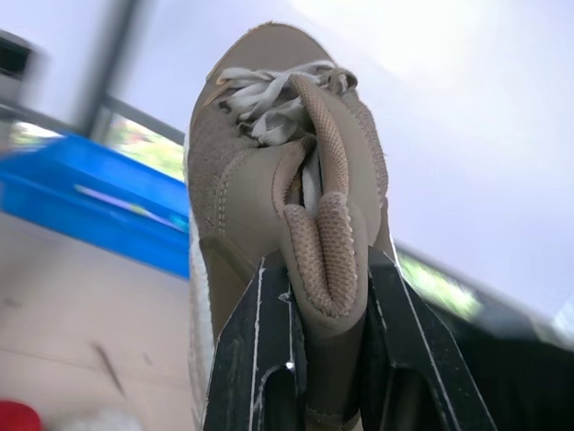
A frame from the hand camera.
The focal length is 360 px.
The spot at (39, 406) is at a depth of 27 centimeters.
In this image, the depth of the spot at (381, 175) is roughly 10 centimeters.
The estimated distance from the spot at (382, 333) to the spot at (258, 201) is 5 centimeters.
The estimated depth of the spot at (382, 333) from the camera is 6 centimeters.
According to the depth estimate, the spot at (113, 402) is 30 centimeters from the camera.
